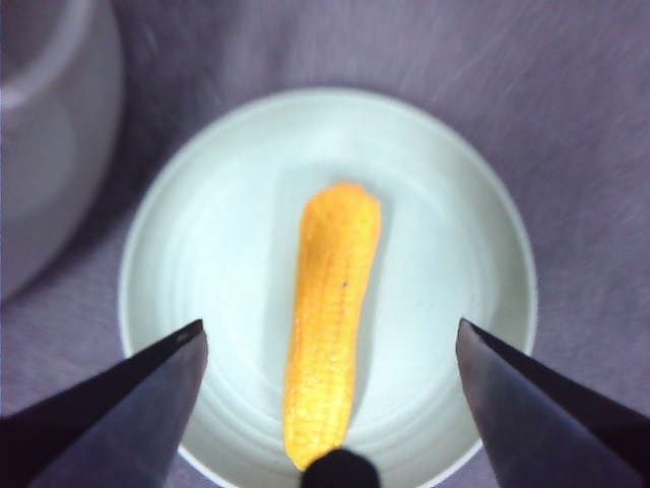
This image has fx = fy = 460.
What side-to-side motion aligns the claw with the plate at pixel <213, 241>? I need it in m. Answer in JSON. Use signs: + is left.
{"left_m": 0.063}
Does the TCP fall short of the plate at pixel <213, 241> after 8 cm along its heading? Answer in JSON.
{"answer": true}
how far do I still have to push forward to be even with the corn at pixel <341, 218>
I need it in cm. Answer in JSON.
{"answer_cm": 8.6}
